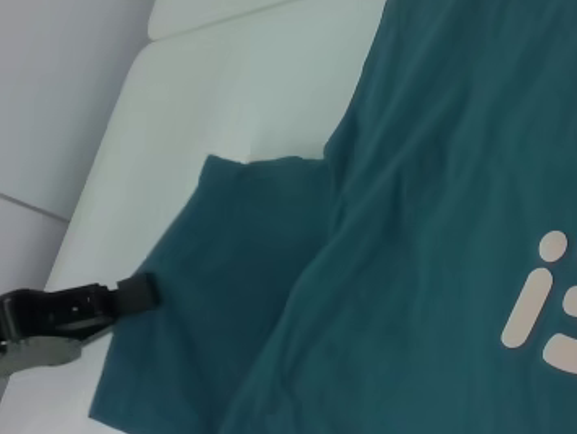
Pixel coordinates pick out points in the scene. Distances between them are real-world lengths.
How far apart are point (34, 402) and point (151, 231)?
0.17 m

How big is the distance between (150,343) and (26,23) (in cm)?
41.3

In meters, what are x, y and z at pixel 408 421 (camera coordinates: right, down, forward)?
(0.052, 0.089, 0.430)

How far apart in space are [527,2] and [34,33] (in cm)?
52.8

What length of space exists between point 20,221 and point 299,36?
1.215 ft

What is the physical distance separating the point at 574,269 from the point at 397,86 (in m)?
0.17

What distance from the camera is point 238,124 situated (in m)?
0.67

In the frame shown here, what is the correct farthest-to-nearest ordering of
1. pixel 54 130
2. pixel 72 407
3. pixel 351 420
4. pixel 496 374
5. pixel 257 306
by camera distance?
pixel 54 130 → pixel 72 407 → pixel 257 306 → pixel 351 420 → pixel 496 374

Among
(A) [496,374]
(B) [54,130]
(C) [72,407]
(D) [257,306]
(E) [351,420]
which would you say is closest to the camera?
(A) [496,374]

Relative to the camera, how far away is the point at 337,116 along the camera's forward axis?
570 millimetres

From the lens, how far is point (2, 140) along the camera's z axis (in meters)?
0.87

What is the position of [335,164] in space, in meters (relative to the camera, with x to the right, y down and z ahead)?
(0.026, -0.028, 0.532)

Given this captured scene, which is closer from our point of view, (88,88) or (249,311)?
(249,311)

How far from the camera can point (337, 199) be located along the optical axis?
52.5 cm

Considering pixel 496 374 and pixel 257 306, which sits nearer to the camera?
pixel 496 374

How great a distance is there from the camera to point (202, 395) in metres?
0.55

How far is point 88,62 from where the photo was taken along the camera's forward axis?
0.90m

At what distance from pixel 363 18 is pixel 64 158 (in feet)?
1.33

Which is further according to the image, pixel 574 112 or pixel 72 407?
pixel 72 407

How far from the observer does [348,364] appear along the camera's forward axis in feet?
1.56

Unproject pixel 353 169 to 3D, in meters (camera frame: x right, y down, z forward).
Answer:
(0.035, -0.025, 0.521)

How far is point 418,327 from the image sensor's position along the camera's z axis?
0.45m

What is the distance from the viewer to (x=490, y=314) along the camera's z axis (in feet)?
1.36
